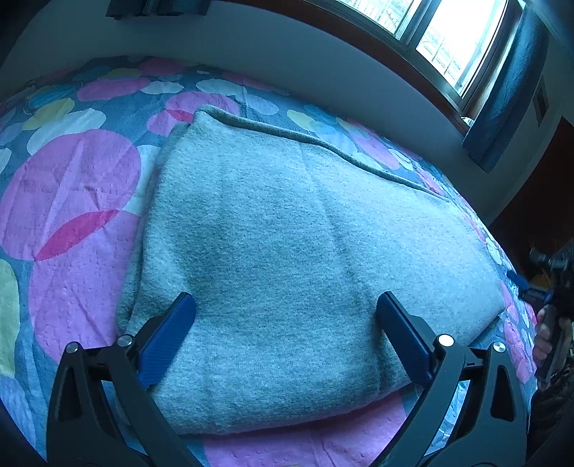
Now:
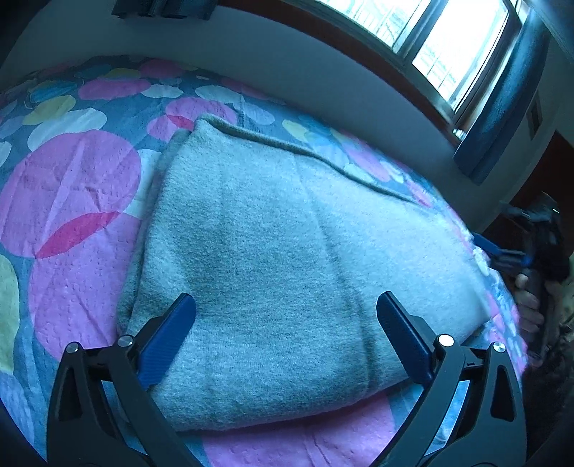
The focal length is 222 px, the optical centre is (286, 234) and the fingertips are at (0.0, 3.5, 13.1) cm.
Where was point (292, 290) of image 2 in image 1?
[296, 287]
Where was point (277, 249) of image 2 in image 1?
[281, 242]
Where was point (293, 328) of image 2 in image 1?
[296, 329]
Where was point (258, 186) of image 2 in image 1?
[260, 176]
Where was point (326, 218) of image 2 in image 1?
[334, 208]
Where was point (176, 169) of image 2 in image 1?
[173, 163]
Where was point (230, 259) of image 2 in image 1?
[230, 255]
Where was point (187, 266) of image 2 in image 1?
[185, 266]
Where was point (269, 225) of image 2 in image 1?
[273, 216]
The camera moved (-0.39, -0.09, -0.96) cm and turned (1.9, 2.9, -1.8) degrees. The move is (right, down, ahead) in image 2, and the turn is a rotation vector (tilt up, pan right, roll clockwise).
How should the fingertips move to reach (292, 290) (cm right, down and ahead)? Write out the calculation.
In image 1: (296, 287)
Lens distortion: small
Corrected for the turn = (296, 287) rotated by (-1.9, -2.9, 1.8) degrees = (283, 295)
Disparity in x = 283 − 292 = -9 px, too small to triangulate
Estimated depth ≈ 13.0 cm
Right of the camera = (x − centre x) × depth ÷ focal length = (292 − 286) × 13.0 ÷ 222 = 0.4 cm
Down from the camera = (y − centre y) × depth ÷ focal length = (290 − 234) × 13.0 ÷ 222 = 3.3 cm
Offset = (right, down, depth) − fingertips = (0.4, 3.3, 13.0) − (0.0, 3.5, 13.1) = (0.4, -0.2, -0.1) cm
If I closed now, would that point be between the fingertips? yes
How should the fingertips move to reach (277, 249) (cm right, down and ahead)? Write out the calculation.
In image 1: (281, 242)
Lens distortion: small
Corrected for the turn = (281, 242) rotated by (-1.9, -2.9, 1.8) degrees = (269, 249)
Disparity in x = 269 − 277 = -8 px, too small to triangulate
Estimated depth ≈ 14.7 cm
Right of the camera = (x − centre x) × depth ÷ focal length = (277 − 286) × 14.7 ÷ 222 = -0.6 cm
Down from the camera = (y − centre y) × depth ÷ focal length = (249 − 234) × 14.7 ÷ 222 = 1.0 cm
Offset = (right, down, depth) − fingertips = (-0.6, 1.0, 14.7) − (0.0, 3.5, 13.1) = (-0.6, -2.5, 1.6) cm
If I closed now, would that point be between the fingertips? no
